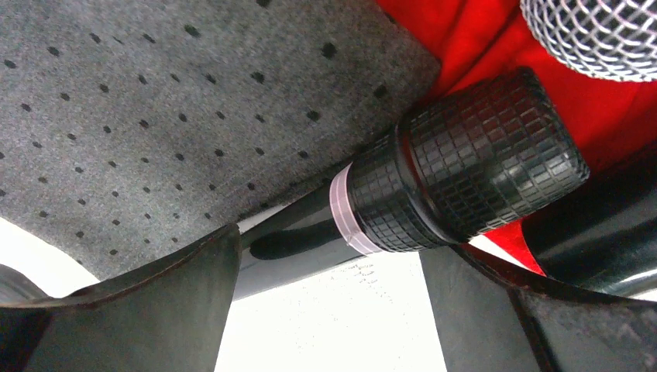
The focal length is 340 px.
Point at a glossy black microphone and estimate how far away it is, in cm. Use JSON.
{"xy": [475, 160], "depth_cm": 8.7}
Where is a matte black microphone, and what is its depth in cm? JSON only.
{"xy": [596, 34], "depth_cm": 6.6}
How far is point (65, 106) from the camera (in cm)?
15.4
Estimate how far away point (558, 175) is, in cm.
8.1
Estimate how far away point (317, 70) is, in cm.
9.6
